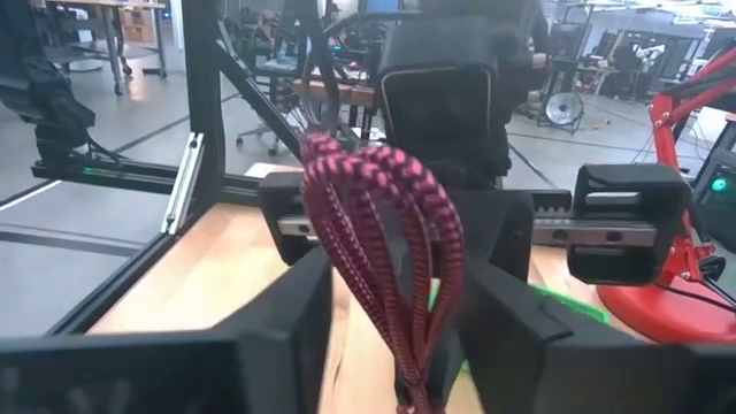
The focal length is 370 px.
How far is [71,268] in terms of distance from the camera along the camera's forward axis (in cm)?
166.0

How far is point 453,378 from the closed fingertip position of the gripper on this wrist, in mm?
45

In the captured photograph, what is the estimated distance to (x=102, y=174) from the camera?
0.58 meters

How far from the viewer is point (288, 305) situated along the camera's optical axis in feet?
0.22

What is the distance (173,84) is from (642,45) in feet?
17.82

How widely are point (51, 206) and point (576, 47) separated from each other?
5.07 meters

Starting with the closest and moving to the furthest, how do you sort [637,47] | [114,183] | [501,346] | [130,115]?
[501,346] < [114,183] < [130,115] < [637,47]

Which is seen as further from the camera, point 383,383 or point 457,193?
point 383,383

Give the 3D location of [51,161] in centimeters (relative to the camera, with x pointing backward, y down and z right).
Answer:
(-57.4, -7.0, -49.0)

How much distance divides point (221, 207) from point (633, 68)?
5077 millimetres

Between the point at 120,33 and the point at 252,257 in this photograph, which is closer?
the point at 252,257

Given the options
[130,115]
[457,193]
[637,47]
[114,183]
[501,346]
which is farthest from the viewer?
[637,47]

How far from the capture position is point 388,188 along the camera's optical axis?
70 mm

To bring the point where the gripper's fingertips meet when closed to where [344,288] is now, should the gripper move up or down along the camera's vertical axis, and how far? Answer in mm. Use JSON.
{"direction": "down", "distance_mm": 76}

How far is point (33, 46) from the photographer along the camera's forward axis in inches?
19.54

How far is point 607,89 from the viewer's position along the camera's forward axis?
14.242 ft

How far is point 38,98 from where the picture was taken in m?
0.51

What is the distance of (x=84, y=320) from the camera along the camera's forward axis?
0.34 m

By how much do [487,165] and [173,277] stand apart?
0.38m

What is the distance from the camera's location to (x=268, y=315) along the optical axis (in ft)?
0.21

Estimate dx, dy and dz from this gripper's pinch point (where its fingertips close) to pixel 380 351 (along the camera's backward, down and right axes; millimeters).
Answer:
(-247, 120, 2)

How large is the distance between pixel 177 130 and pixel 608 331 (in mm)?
3664

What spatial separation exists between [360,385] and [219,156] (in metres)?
0.41

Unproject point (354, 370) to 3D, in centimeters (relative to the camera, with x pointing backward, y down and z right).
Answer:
(-33.2, 14.6, -1.1)

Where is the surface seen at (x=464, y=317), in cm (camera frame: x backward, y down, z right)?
(-9.3, 2.8, 2.4)

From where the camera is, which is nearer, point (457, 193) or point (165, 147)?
point (457, 193)

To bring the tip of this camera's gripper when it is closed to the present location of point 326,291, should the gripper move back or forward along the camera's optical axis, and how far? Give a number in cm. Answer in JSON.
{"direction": "back", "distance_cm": 2.7}
